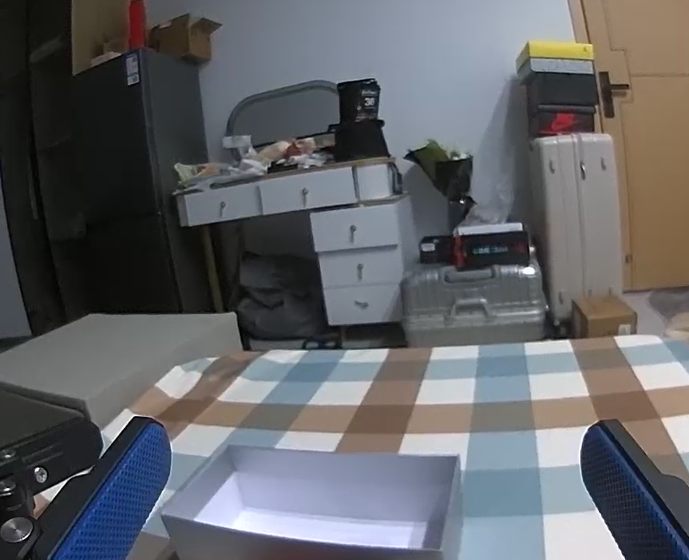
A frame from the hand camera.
1. Can you tell how far the point at (631, 67) is from the camera? Round it.
~1.8 m
2. From where this photo was taken, how far away is the point at (248, 517)? Round it.
~0.4 m
3. What's the distance from my viewpoint to the point at (314, 92)? Round it.
~2.2 m
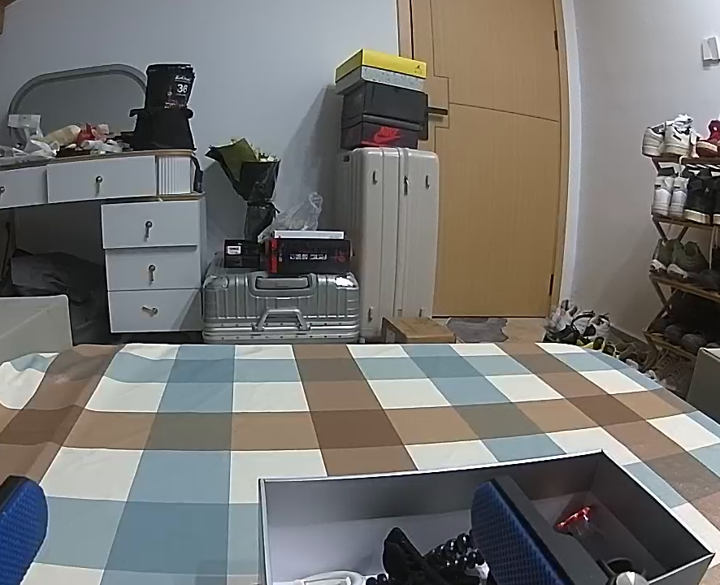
4. Can you tell how far the point at (629, 123) is from the camera? Round it.
~2.0 m
5. From where this photo was taken, how far away is the point at (97, 415)? Round it.
~0.4 m
6. What's the distance from my viewpoint to the point at (139, 40)? Round it.
~1.8 m
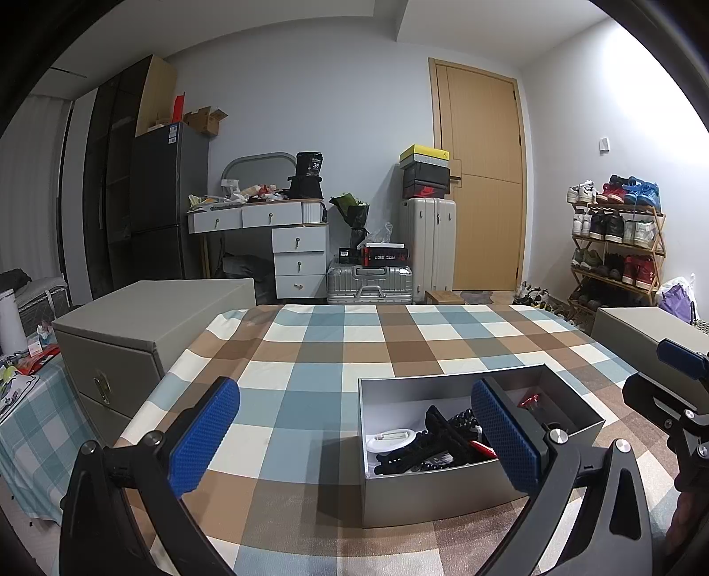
7. Can you tell how far the point at (349, 400) is from the camera? Round it.
~0.3 m
8. From where this photo was taken, how far away is the point at (398, 363)? Round it.
~0.4 m
9. What's the distance from my viewpoint to the point at (285, 461)? Round it.
~0.2 m
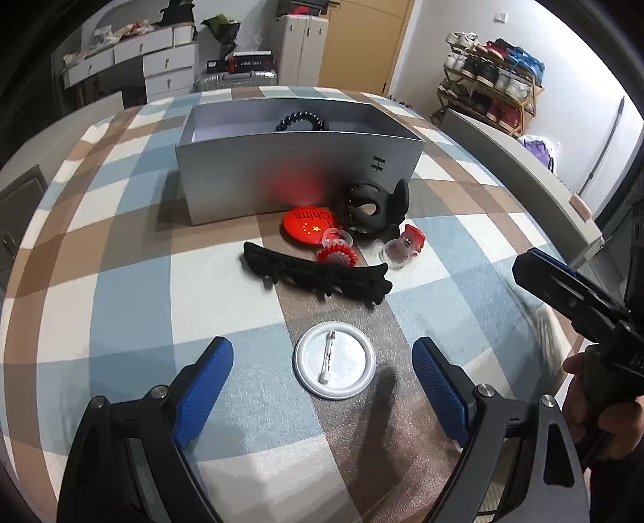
10. Can you tell how far the point at (139, 377) is from the camera? Round it.
~0.1 m
11. From where this photo was taken, how far away is the point at (251, 120)? Round it.
~0.2 m
